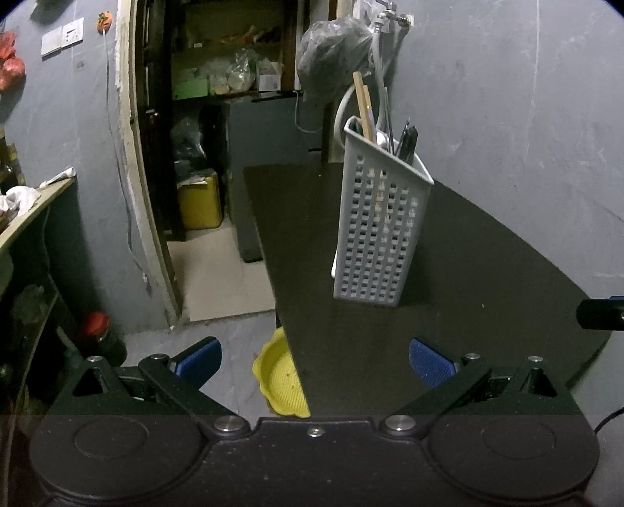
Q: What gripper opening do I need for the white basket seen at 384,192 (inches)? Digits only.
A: 2.9
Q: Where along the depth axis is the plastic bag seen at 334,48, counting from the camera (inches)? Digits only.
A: 24.0
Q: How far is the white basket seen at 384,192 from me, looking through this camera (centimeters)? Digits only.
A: 23.3
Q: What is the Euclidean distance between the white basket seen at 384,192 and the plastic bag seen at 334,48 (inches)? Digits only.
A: 25.3
